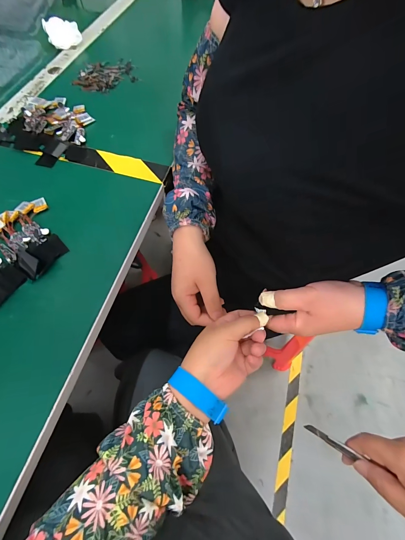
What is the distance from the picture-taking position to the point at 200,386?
0.857ft

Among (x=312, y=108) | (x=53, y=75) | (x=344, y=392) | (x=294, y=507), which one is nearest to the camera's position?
(x=312, y=108)

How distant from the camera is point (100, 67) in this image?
54.4 cm

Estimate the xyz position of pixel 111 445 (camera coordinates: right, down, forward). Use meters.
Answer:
(-0.084, 0.162, 0.243)

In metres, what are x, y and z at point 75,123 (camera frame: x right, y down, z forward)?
(-0.217, -0.250, 0.448)

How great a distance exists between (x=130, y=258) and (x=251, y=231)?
0.16 m

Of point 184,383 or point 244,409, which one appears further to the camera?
point 244,409

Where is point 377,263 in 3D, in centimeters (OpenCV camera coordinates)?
(18.4, -0.7, 27.7)

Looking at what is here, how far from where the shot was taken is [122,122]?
0.47 meters

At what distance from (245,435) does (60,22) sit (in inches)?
48.62

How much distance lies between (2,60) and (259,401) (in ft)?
3.87

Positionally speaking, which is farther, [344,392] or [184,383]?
[344,392]

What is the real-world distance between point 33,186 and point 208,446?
1.383 feet

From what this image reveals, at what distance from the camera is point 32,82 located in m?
0.52

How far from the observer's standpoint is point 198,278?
0.34 meters

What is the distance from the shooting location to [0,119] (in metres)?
0.46

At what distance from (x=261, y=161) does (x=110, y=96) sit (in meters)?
0.38

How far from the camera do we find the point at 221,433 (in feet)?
1.49

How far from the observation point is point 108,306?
0.32m

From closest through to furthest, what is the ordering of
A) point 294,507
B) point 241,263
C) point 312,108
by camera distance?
point 312,108, point 241,263, point 294,507

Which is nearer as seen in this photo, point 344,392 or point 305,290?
point 305,290

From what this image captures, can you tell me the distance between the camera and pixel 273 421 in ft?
3.03

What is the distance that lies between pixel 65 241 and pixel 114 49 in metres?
0.50
